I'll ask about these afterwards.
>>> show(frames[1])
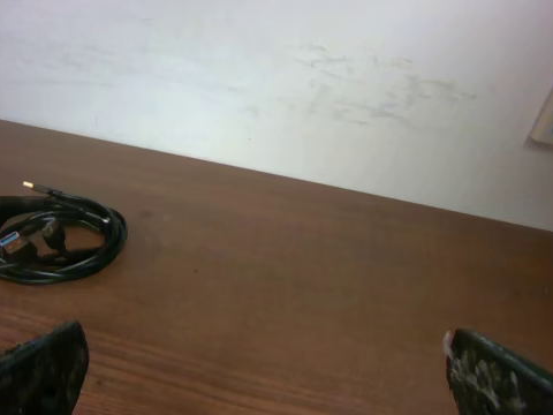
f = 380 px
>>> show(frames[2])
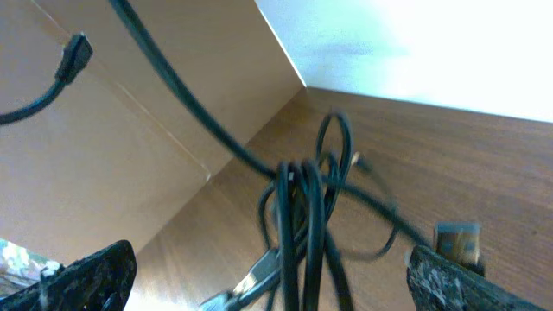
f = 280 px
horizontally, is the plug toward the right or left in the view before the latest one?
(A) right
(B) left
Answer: B
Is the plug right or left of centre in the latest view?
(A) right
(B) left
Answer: B
